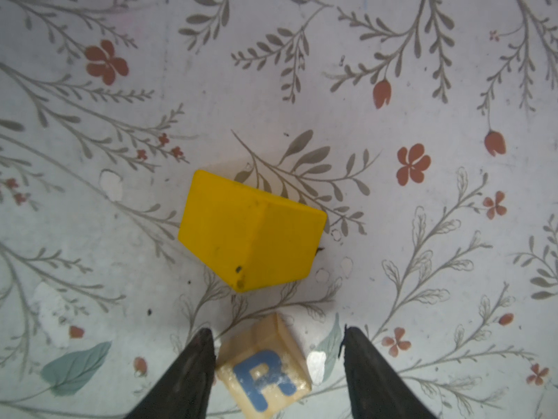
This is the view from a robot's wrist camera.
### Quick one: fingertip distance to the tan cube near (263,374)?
0.5 inches

